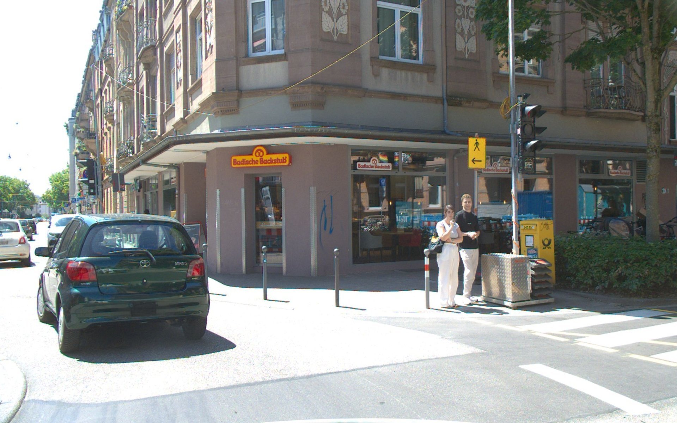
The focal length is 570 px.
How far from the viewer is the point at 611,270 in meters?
10.5

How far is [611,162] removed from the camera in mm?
19144

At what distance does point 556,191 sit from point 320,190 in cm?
760

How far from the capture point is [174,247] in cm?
748

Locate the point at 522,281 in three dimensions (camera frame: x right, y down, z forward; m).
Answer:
(3.06, 1.21, 9.80)

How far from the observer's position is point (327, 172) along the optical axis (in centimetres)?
1365

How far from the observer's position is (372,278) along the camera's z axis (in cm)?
1283

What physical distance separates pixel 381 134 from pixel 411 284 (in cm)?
419

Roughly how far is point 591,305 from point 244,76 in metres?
9.41

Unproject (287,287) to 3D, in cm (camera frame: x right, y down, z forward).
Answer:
(-118, 157, 1186)

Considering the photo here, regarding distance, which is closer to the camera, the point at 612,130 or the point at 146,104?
the point at 612,130

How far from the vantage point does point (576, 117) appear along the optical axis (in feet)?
57.4

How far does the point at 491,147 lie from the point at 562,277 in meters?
4.11

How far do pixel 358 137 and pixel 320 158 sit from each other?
1186 mm

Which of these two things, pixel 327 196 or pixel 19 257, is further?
pixel 19 257

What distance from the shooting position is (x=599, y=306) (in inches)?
378

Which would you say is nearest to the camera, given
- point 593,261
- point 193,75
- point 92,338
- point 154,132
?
point 92,338

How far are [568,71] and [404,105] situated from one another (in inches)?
183

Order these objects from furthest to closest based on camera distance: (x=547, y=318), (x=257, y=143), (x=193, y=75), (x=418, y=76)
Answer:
(x=193, y=75), (x=418, y=76), (x=257, y=143), (x=547, y=318)

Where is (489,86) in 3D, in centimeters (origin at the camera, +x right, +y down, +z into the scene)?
(413, -327, 1611)

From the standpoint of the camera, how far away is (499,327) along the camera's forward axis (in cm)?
782

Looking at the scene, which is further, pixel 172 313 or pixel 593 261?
pixel 593 261

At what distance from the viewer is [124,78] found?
108 feet
